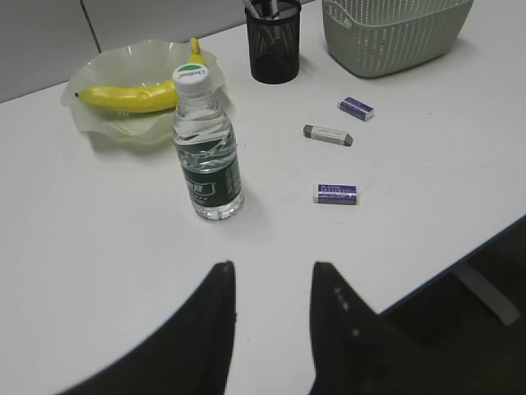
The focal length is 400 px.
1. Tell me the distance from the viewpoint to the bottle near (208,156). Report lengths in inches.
14.3 inches
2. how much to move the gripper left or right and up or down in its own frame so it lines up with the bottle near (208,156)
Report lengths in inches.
left: 2.1 inches; down: 1.3 inches
